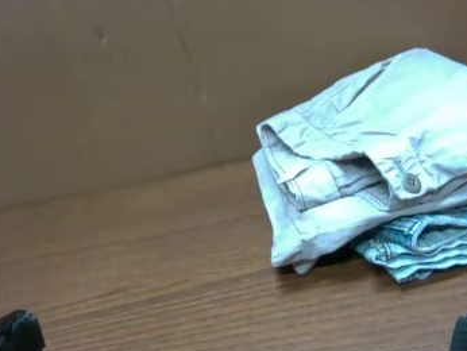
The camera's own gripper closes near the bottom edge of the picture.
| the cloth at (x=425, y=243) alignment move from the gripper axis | Right by 14 cm and down by 12 cm. |
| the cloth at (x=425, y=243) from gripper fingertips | 28 cm. |
